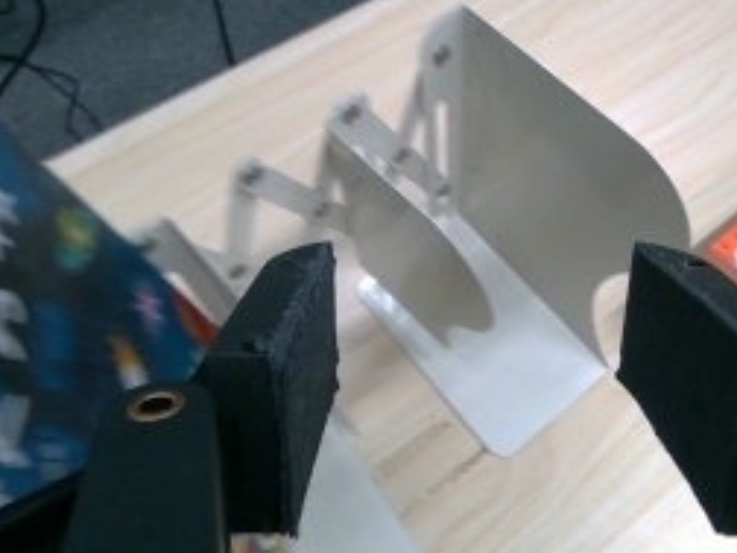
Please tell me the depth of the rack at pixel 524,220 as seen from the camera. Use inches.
It's roughly 13.3 inches from the lens.
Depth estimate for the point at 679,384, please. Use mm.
Around 83 millimetres.
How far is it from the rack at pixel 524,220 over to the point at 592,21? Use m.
Close to 0.246 metres.
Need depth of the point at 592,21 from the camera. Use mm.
About 484 millimetres from the camera.
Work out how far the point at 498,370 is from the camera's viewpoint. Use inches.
14.4 inches or so.
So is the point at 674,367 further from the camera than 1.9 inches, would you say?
Yes.
